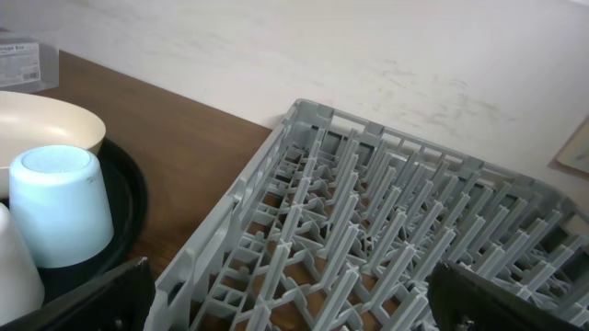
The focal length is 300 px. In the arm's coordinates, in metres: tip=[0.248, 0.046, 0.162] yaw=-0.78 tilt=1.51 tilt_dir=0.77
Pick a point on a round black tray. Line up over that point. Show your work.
Round black tray: at (129, 198)
Where the gripper would land: below the image
Offset right in the image: about -0.148 m
Offset up in the image: about 0.218 m
Image right, in the arm's axes = (cos(yaw), sin(yaw)) = (cos(-0.78), sin(-0.78)) = (0.711, -0.703)
Image up, in the arm's axes = (-sin(yaw), cos(yaw)) = (0.703, 0.711)
Move = offset right * image right + offset up * image up = -0.148 * (0.711, -0.703) + 0.218 * (0.703, 0.711) = (0.048, 0.259) m
Goal = tip + move = (0.248, 0.046) + (0.048, 0.259) = (0.296, 0.305) m
Distance to move = sqrt(0.048^2 + 0.259^2) = 0.263 m
Lined up before moving (within 0.02 m)? 0.263 >= 0.02, so no
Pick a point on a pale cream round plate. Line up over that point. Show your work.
Pale cream round plate: at (46, 115)
Where the gripper would land: below the image
Offset right in the image: about -0.295 m
Offset up in the image: about 0.303 m
Image right, in the arm's axes = (cos(yaw), sin(yaw)) = (cos(-0.78), sin(-0.78)) = (0.711, -0.703)
Image up, in the arm's axes = (-sin(yaw), cos(yaw)) = (0.703, 0.711)
Move = offset right * image right + offset up * image up = -0.295 * (0.711, -0.703) + 0.303 * (0.703, 0.711) = (0.003, 0.423) m
Goal = tip + move = (0.248, 0.046) + (0.003, 0.423) = (0.251, 0.469) m
Distance to move = sqrt(0.003^2 + 0.423^2) = 0.423 m
Lined up before moving (within 0.02 m)? 0.423 >= 0.02, so no
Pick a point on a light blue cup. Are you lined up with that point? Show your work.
Light blue cup: at (57, 202)
Where the gripper would land: below the image
Offset right in the image: about -0.157 m
Offset up in the image: about 0.119 m
Image right, in the arm's axes = (cos(yaw), sin(yaw)) = (cos(-0.78), sin(-0.78)) = (0.711, -0.703)
Image up, in the arm's axes = (-sin(yaw), cos(yaw)) = (0.703, 0.711)
Move = offset right * image right + offset up * image up = -0.157 * (0.711, -0.703) + 0.119 * (0.703, 0.711) = (-0.028, 0.195) m
Goal = tip + move = (0.248, 0.046) + (-0.028, 0.195) = (0.220, 0.241) m
Distance to move = sqrt((-0.028)^2 + 0.195^2) = 0.197 m
Lined up (within 0.02 m)? 0.197 >= 0.02, so no
